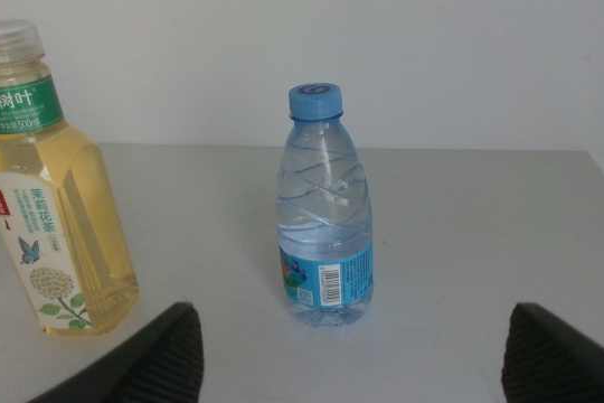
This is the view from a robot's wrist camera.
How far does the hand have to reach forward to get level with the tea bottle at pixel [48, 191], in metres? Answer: approximately 0.179 m
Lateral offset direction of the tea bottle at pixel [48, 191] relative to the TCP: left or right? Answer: left
